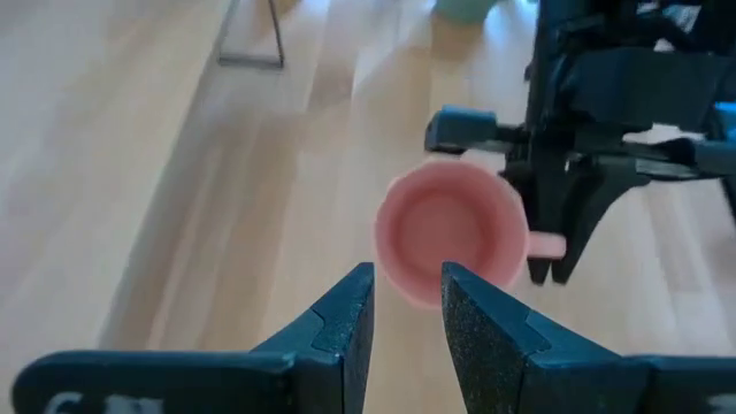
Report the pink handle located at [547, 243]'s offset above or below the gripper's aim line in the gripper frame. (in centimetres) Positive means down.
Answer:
4.1
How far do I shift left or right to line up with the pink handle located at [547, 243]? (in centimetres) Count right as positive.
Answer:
9.8
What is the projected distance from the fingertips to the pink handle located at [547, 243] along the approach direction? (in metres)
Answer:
0.111
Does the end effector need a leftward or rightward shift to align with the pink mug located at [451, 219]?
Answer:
right
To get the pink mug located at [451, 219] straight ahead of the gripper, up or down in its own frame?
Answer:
down
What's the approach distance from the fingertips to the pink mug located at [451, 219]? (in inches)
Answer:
4.8
